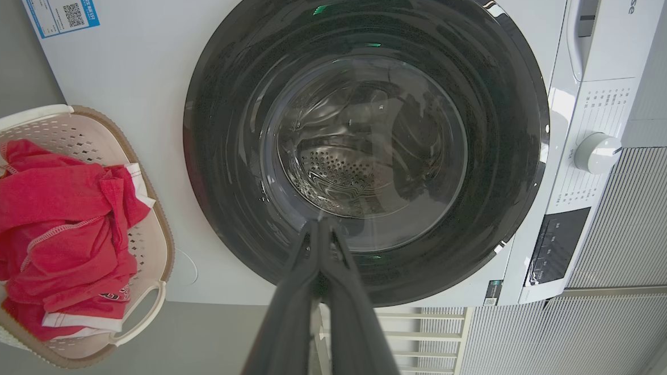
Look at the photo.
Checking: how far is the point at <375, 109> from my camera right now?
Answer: The depth is 37 cm.
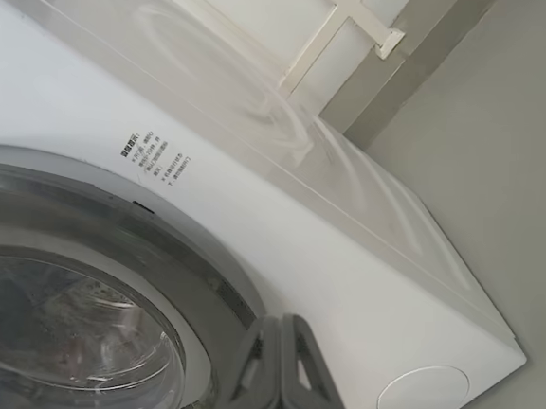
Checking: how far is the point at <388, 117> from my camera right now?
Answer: The depth is 100 cm.
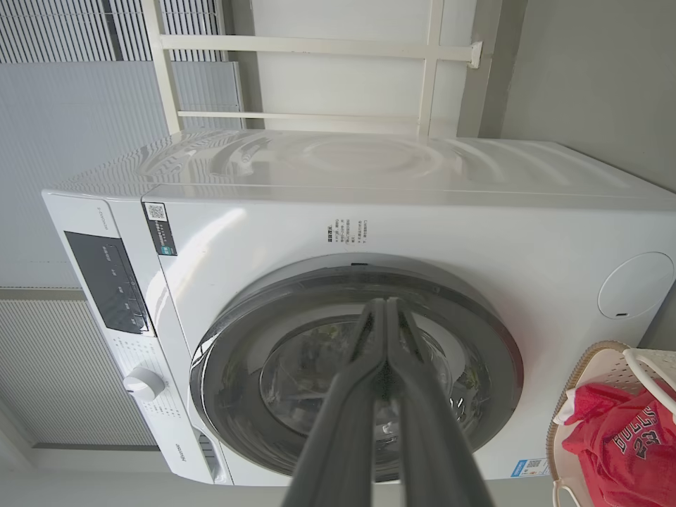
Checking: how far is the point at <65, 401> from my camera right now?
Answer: The depth is 162 cm.
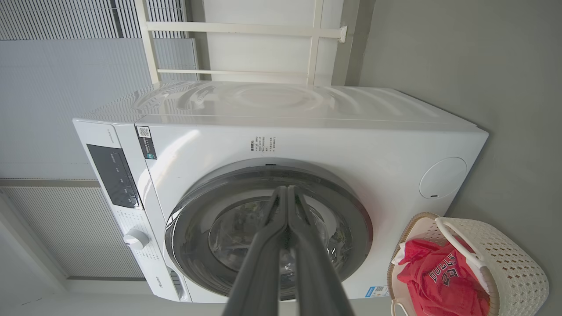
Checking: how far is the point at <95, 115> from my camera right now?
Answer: The depth is 38 cm.
